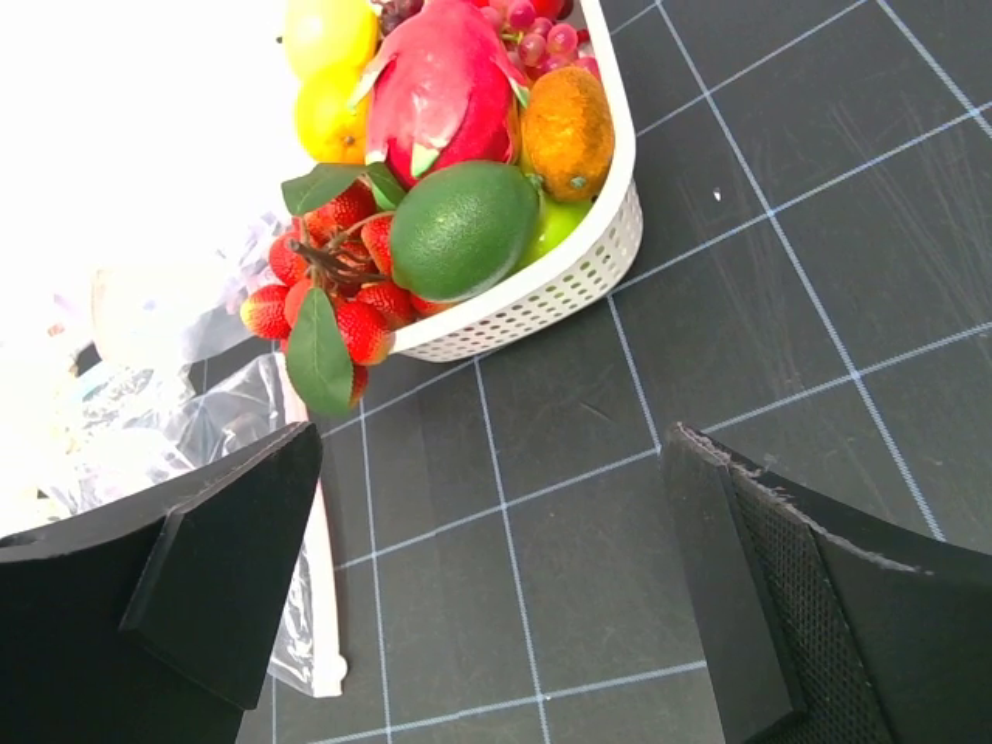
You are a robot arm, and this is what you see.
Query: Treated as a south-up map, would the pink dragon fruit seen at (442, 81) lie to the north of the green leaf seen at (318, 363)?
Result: No.
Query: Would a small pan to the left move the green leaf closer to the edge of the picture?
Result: No.
